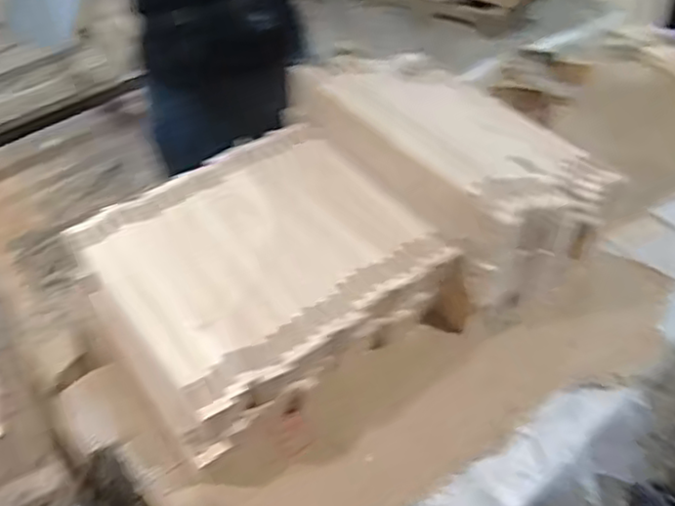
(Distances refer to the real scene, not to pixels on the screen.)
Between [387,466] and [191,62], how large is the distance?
0.831 metres

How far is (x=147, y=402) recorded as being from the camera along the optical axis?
0.912 m

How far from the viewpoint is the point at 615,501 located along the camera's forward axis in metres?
1.524

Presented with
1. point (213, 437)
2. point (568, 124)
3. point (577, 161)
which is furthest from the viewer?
point (568, 124)

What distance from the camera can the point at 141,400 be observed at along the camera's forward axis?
917 millimetres

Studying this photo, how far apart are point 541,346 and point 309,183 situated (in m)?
0.421

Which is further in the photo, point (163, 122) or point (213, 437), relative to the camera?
point (163, 122)

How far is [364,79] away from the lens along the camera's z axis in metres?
1.054

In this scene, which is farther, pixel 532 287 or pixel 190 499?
pixel 532 287

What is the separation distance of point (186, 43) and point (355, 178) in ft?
1.603

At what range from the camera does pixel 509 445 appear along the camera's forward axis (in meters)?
0.878

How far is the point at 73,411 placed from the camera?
0.989 meters

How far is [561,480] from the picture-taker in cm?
87.3

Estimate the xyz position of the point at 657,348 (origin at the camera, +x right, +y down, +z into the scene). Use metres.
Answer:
(0.526, 0.157, 1.120)

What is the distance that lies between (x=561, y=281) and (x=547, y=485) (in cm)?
29.1

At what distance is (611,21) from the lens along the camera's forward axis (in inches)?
64.70

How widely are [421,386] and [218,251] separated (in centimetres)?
33.9

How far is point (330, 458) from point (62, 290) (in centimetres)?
48.6

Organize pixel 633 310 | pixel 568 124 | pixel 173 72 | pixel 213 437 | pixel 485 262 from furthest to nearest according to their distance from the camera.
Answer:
pixel 568 124, pixel 173 72, pixel 633 310, pixel 485 262, pixel 213 437

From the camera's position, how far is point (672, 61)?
1.489 meters

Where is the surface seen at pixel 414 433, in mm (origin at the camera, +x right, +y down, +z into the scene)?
(102, 237, 905)

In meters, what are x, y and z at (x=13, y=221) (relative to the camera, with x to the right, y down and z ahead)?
(-1.132, -0.111, 2.437)

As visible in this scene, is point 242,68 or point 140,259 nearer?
point 140,259
